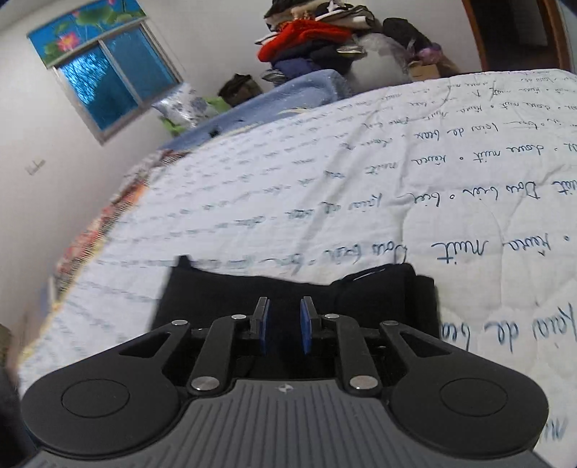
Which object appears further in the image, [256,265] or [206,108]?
[206,108]

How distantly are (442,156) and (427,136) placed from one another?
5.8 cm

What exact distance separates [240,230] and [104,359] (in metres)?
0.28

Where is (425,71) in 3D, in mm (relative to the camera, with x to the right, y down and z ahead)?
(989, -1234, 1454)

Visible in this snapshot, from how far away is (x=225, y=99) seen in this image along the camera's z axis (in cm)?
249.9

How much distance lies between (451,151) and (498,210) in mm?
108

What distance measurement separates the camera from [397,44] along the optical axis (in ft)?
4.59

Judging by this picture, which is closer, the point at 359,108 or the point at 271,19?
the point at 359,108

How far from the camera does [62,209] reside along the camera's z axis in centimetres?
162.1

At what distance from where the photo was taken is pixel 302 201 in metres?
0.32

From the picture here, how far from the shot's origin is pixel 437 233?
0.19 metres

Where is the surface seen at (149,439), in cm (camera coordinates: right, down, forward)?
(-2.6, 3.7, 3.6)

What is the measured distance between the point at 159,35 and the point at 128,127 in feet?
3.97

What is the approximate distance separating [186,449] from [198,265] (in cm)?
30.2

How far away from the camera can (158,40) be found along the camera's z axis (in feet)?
6.72

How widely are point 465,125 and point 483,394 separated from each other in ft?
1.15

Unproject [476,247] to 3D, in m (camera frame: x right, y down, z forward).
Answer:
(0.139, 0.003, 0.163)

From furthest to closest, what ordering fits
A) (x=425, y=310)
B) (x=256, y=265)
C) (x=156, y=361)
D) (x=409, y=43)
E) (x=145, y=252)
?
(x=409, y=43) > (x=145, y=252) > (x=256, y=265) > (x=425, y=310) > (x=156, y=361)

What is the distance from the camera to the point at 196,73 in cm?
246.1

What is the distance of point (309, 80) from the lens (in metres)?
0.94

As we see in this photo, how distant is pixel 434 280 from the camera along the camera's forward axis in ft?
0.54

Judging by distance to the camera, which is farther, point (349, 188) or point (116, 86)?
point (116, 86)

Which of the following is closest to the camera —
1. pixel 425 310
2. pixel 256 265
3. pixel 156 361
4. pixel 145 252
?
pixel 156 361
